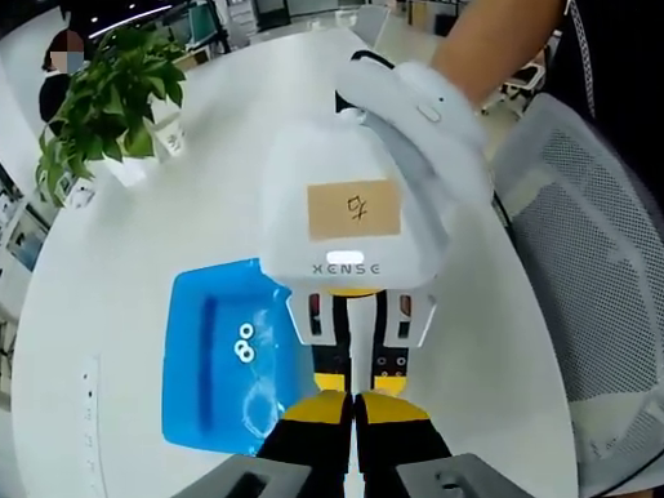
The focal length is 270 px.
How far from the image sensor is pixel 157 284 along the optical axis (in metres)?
0.316

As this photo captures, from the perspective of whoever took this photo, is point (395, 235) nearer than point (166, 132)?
Yes

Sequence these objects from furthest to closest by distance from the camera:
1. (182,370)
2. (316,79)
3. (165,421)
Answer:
(316,79), (182,370), (165,421)

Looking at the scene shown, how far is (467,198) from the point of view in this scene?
0.070 meters

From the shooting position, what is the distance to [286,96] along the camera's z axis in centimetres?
57.5

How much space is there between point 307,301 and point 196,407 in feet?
0.593

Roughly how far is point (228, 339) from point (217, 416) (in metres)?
0.081

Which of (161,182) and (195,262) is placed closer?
(195,262)

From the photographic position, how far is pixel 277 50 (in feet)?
3.129

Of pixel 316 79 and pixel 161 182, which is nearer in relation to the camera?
pixel 161 182

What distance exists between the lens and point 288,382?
0.737 feet

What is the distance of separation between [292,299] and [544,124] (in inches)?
13.24

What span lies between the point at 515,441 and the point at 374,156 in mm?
260

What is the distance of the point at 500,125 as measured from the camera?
166.4 cm

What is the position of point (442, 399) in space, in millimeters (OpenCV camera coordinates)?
(95, 129, 195)

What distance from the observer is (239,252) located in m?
0.321

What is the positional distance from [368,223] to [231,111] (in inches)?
26.34

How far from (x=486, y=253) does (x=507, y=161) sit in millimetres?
137

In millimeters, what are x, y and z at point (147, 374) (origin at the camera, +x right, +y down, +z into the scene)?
(-225, 143, 245)

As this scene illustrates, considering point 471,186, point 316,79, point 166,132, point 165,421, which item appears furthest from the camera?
point 316,79

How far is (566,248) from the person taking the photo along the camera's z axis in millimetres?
227

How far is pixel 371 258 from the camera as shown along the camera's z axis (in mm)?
74

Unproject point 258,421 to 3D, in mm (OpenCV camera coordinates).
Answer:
(-70, 154, 206)
